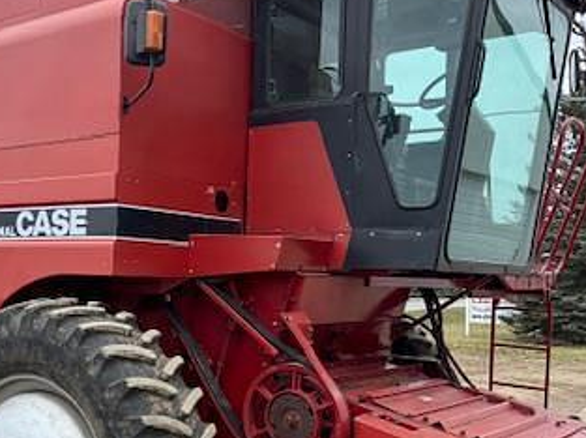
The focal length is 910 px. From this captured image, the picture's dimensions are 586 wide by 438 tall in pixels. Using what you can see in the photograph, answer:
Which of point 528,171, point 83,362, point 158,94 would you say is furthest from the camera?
point 528,171

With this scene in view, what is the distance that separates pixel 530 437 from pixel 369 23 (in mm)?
1950

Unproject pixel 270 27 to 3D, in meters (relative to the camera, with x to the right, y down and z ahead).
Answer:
(-0.12, -0.94, 4.53)

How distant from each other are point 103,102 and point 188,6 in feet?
2.36

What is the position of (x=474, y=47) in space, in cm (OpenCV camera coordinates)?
(76, -73, 403)

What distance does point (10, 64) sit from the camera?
4.30 metres

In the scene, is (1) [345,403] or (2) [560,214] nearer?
(1) [345,403]

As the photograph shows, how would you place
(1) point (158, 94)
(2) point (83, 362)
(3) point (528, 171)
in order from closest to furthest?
1. (2) point (83, 362)
2. (1) point (158, 94)
3. (3) point (528, 171)

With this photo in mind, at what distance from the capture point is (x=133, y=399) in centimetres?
324

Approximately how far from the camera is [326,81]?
4.31 metres

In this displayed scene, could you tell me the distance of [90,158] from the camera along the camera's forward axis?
3903mm

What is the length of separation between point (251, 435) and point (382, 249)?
3.30ft

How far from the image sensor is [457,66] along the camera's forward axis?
4037 mm

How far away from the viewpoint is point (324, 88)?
14.2 feet

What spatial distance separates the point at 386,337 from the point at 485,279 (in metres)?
0.64

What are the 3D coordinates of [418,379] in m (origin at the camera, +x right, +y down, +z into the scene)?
(0.66, 0.86, 4.91)

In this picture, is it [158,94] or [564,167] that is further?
[564,167]

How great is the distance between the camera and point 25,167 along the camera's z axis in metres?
4.15

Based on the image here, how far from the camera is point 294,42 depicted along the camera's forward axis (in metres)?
4.46

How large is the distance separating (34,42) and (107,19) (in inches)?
19.8

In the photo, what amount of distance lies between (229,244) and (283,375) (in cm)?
61

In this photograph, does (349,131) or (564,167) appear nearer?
(349,131)

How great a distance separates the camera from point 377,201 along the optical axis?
415 centimetres
